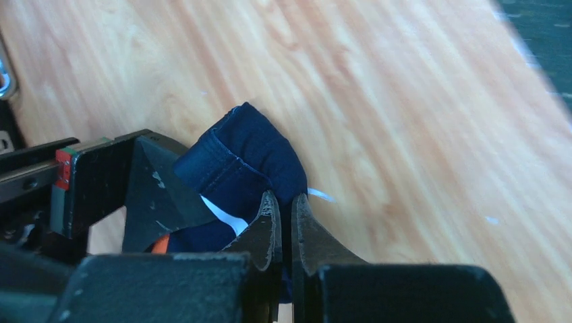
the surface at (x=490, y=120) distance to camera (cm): 11
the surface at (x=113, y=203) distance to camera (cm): 17
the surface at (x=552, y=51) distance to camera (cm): 10
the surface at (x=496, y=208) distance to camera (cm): 12
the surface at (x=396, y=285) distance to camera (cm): 3
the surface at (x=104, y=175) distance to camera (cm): 15
